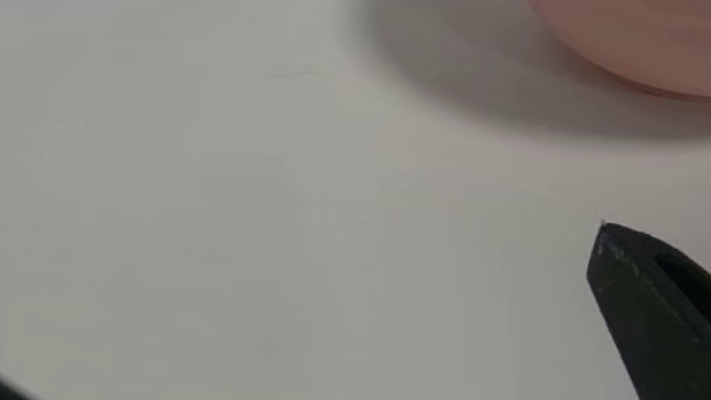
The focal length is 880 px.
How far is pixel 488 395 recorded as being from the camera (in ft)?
0.703

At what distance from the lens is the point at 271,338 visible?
0.224 metres

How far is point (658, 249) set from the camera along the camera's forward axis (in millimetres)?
119

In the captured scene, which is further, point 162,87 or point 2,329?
point 162,87

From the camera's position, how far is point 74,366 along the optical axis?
0.698 feet

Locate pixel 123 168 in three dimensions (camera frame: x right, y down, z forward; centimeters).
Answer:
(-7.4, -1.0, 27.4)

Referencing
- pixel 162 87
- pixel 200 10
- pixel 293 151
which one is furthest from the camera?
pixel 200 10

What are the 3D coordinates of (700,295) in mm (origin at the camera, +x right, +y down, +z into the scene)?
(39, 11, 109)

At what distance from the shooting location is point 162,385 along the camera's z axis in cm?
21.0

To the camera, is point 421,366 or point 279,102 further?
point 279,102

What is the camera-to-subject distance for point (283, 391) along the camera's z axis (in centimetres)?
21.1

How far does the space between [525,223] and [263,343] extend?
8.6cm

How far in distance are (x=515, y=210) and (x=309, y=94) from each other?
8.4cm

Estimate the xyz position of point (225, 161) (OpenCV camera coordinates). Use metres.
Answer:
(-0.042, -0.012, 0.278)

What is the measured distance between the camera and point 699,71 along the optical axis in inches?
10.79

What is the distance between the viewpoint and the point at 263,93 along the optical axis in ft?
1.006

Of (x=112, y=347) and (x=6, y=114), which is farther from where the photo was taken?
(x=6, y=114)

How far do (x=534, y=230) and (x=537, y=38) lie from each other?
4.07 inches

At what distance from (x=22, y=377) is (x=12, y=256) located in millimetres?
46

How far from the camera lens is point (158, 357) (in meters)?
0.217

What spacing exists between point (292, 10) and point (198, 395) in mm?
187

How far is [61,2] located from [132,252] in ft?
0.515

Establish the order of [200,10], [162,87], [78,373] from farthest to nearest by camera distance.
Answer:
[200,10] → [162,87] → [78,373]
